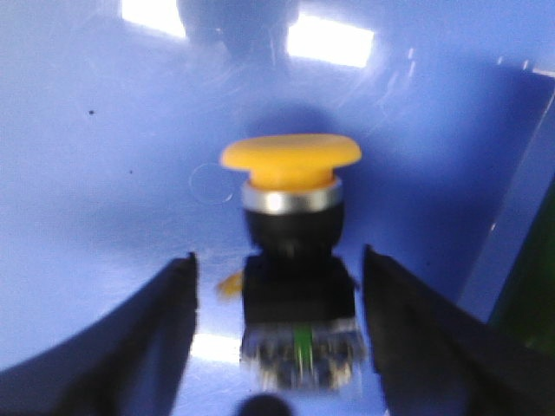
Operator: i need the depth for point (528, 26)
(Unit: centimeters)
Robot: 13.3 centimeters.
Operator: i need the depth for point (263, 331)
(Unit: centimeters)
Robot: 12.4 centimeters.
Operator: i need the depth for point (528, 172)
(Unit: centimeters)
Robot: 15.0 centimeters.
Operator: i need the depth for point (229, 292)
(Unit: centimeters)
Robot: 16.9 centimeters.
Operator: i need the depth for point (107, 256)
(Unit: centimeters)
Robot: 16.8 centimeters.
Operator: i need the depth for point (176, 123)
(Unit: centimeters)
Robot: 14.8 centimeters.
